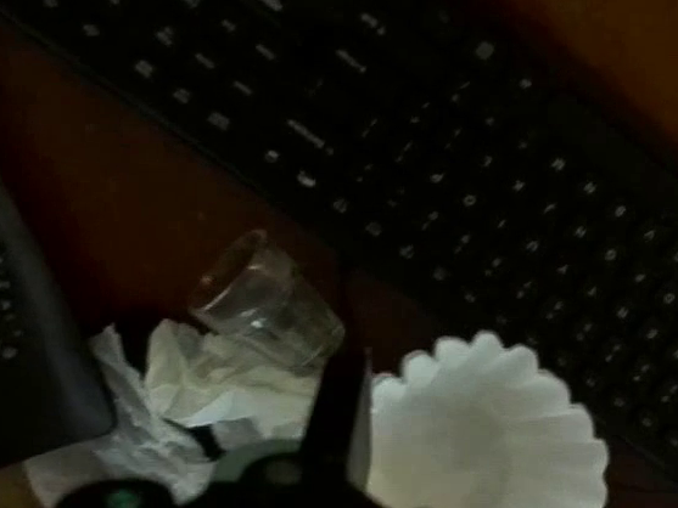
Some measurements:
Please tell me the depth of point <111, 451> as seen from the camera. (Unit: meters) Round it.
Close to 0.45 meters.
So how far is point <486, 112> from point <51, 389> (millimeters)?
approx 245 millimeters
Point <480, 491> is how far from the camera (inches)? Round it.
Looks like 19 inches.
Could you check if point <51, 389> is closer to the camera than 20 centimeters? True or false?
False
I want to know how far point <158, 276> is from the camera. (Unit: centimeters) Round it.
Roughly 46 centimeters.
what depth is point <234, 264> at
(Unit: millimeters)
435 millimeters, roughly.
